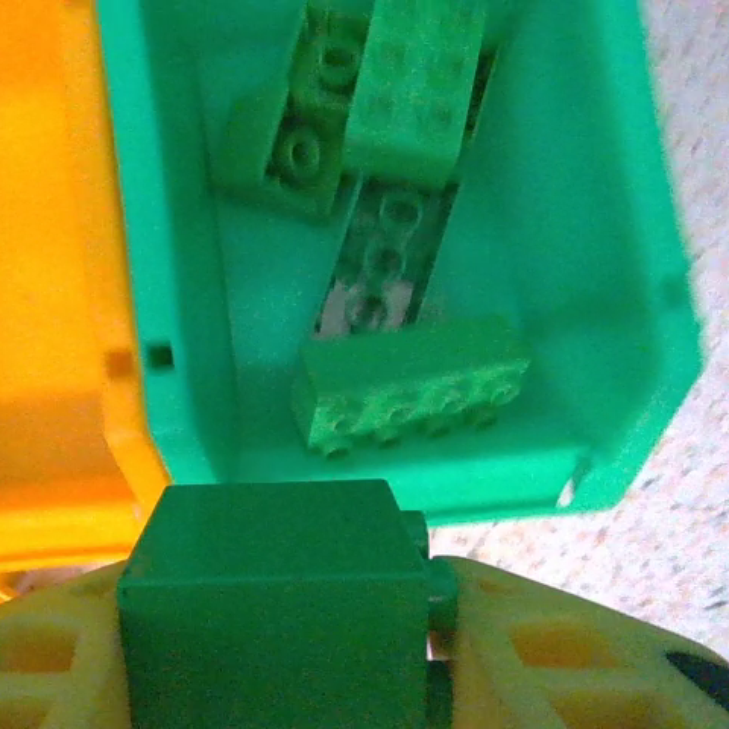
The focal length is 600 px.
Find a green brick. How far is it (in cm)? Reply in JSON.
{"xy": [410, 102], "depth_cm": 16.3}
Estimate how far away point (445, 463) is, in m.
0.16
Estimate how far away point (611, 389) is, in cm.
14.7
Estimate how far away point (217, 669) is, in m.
0.07
